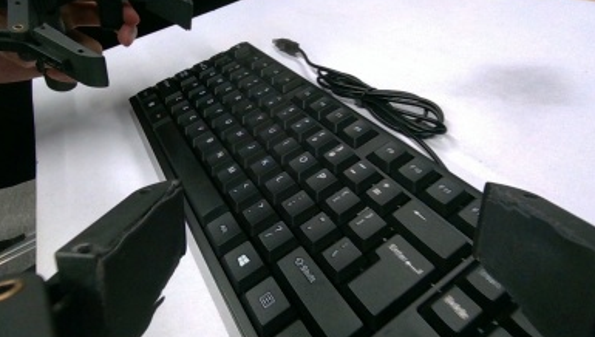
range to point (309, 319) - 137 millimetres
estimated depth of point (121, 74) - 385 millimetres
closer to viewer point (402, 283) vs point (584, 215) - Point (402, 283)
lens-to-point (201, 132) distance - 242 millimetres
